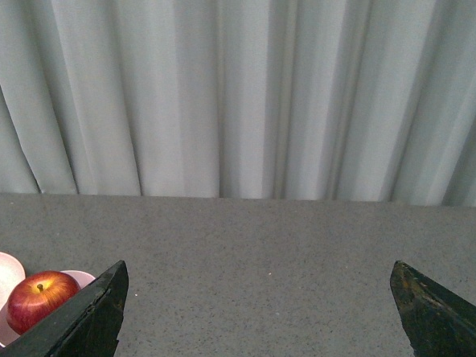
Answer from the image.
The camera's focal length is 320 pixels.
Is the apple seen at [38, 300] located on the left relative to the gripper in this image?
yep
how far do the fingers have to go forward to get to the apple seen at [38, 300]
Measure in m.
Approximately 0.169 m.
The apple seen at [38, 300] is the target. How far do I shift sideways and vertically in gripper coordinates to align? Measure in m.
Left 0.216 m and down 0.204 m.
